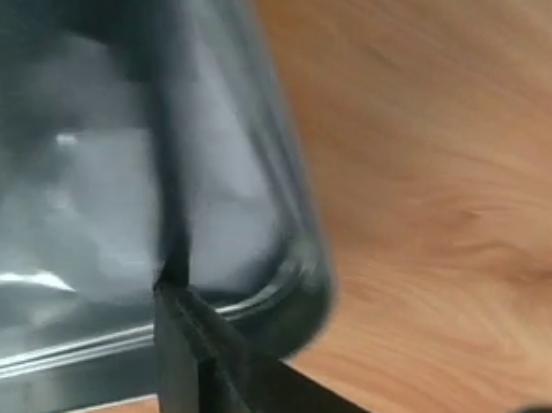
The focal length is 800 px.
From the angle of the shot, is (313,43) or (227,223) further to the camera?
(227,223)

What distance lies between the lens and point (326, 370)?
0.571 feet

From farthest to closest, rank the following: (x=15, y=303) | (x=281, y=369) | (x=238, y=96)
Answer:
(x=15, y=303) > (x=238, y=96) > (x=281, y=369)

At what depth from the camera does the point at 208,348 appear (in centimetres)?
10.4

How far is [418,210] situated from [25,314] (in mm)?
75

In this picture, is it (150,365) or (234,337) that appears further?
(150,365)

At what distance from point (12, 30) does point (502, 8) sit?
66 millimetres

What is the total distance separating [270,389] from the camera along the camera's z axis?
0.093 m

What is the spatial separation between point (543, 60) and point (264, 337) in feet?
0.224

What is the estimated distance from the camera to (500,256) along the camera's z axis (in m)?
0.153

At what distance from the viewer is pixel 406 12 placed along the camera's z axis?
4.55 inches

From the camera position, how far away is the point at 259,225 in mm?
142

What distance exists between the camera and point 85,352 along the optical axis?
0.163 m

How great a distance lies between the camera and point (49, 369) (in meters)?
0.166

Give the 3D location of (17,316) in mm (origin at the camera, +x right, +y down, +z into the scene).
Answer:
(-51, 22, 153)

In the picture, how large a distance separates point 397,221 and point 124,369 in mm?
63

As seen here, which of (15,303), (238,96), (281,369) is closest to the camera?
(281,369)

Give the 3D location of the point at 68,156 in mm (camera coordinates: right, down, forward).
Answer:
(-33, -8, 126)

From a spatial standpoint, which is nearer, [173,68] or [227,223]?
[173,68]

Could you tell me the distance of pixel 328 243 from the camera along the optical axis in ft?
0.483

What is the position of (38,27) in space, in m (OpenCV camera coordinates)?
(-0.033, -0.025, 0.109)

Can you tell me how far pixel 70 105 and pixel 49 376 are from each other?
73mm

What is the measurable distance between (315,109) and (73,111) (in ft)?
0.119
